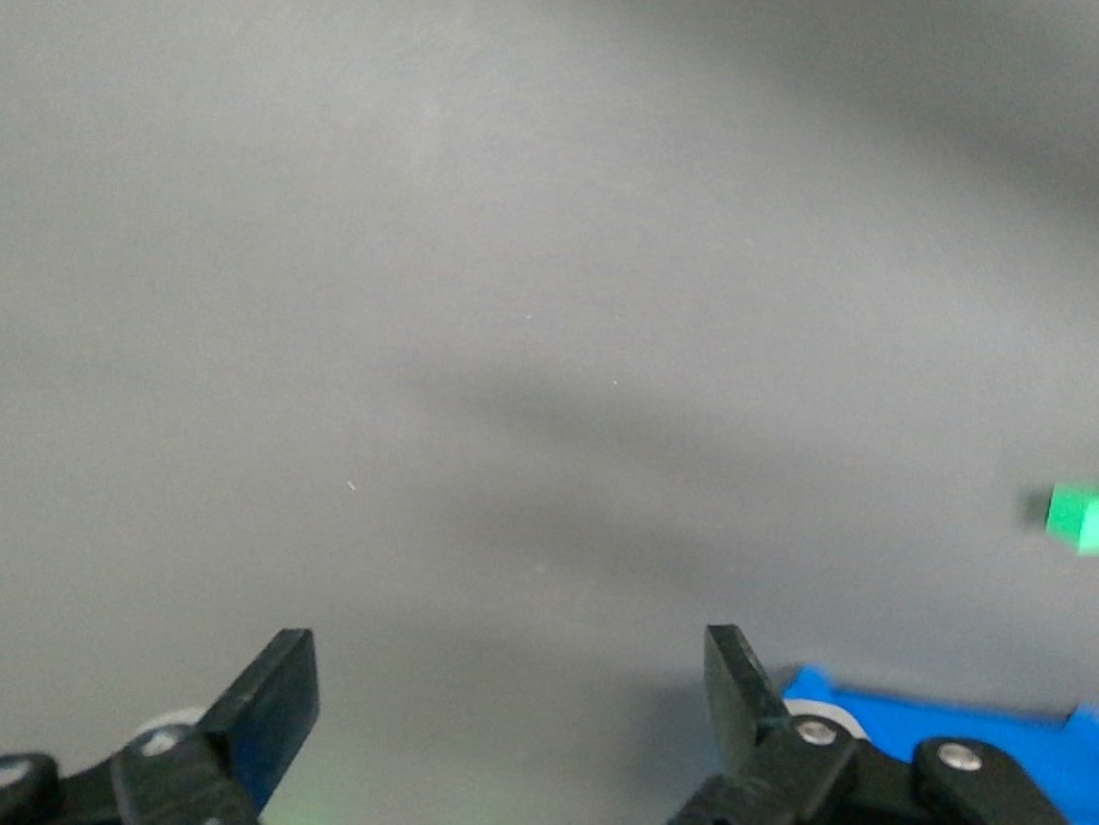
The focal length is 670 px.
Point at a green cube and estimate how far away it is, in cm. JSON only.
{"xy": [1074, 506], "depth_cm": 53.3}
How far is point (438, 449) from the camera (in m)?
0.503
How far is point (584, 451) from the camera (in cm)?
51.0
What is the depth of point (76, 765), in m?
0.559
